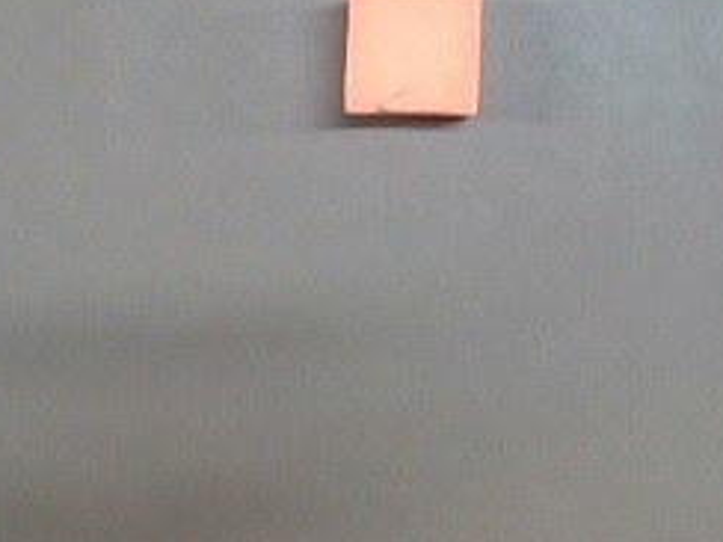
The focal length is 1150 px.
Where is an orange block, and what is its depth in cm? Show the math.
Location: (410, 34)
Opposite edges: (348, 51), (478, 51)
Span in the image = 478 - 348 = 130 px
Real span ≈ 6.5 cm
Depth = focal length · real span / span in the image = 1150 · 6.5 / 130 = 57.5 cm
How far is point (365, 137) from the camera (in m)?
0.606
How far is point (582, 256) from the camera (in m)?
0.615
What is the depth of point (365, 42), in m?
0.570
